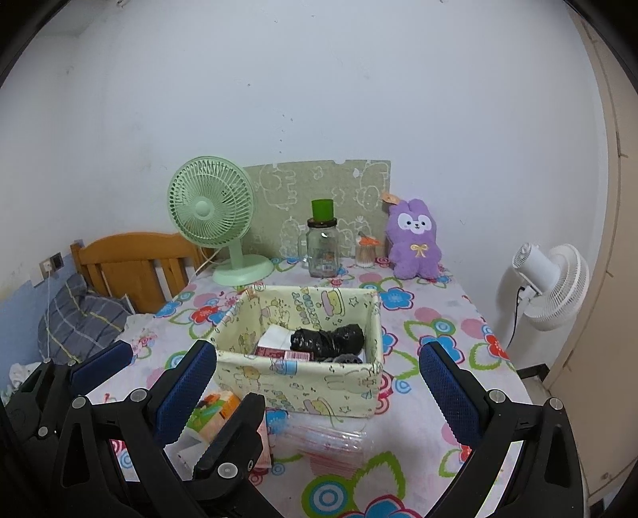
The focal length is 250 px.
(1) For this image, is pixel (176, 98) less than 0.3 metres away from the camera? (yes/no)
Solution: no
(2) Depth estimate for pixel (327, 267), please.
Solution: 0.587 metres
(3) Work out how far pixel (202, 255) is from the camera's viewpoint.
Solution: 0.730 metres
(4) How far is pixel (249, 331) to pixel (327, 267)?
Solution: 0.289 metres
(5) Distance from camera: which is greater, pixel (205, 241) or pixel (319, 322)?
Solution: pixel (205, 241)
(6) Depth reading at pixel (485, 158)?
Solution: 0.543 metres
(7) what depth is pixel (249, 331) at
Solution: 0.346 metres
